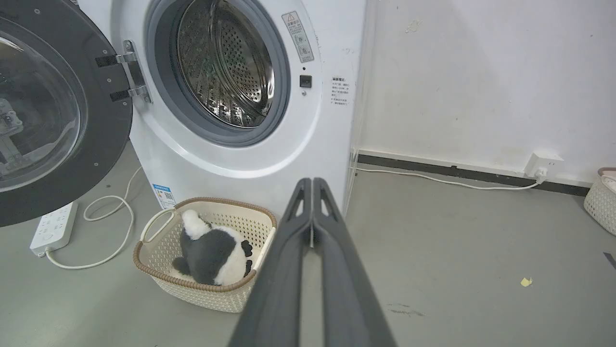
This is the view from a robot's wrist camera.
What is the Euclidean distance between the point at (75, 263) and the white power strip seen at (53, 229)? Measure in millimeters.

The point at (75, 263) and the white power strip seen at (53, 229) are 192mm apart.

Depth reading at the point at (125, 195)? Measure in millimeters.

The point at (125, 195) has a depth from the camera of 911mm.

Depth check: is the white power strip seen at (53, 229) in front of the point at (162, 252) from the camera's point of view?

no

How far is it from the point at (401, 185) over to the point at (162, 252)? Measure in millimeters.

Taking depth into account, the point at (401, 185) and the point at (162, 252) are 846mm apart.

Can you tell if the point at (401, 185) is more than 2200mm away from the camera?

no

